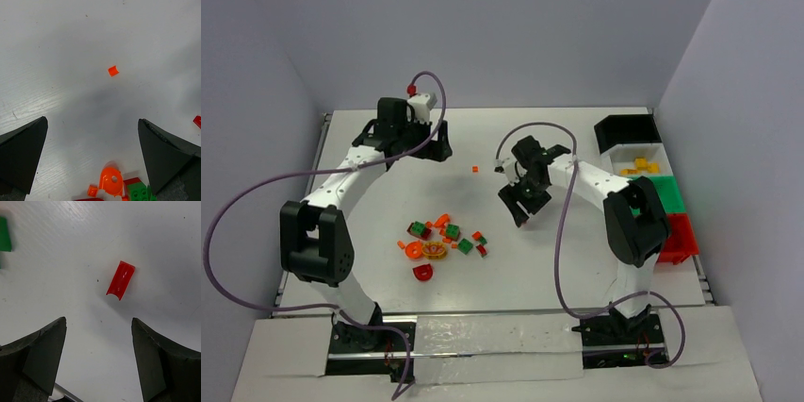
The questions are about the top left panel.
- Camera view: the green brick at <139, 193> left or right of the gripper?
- Relative to the end effector, the green brick at <139, 193> falls on the right.
